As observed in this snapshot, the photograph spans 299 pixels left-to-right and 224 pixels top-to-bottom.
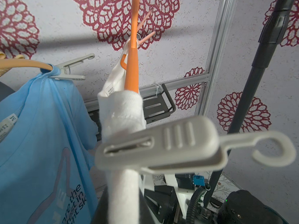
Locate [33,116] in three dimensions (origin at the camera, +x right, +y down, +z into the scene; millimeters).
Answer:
(-147, 6, 162)

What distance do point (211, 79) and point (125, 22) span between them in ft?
1.683

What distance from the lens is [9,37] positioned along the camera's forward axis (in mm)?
286

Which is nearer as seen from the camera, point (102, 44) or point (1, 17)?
point (1, 17)

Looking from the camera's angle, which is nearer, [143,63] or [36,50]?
[36,50]

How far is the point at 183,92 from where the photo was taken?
74.1 centimetres

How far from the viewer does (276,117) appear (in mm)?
624

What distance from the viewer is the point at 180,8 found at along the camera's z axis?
53.3 centimetres

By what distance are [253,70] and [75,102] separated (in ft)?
1.216

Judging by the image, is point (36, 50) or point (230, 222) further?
point (36, 50)

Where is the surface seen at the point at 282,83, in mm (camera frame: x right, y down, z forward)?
(446, -91, 583)

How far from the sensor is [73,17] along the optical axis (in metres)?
0.342

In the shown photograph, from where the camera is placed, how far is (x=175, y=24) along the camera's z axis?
1.798 ft

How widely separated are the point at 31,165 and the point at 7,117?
6.1 centimetres

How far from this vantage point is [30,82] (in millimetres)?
176

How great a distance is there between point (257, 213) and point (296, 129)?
49.2 centimetres

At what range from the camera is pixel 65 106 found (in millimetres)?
232
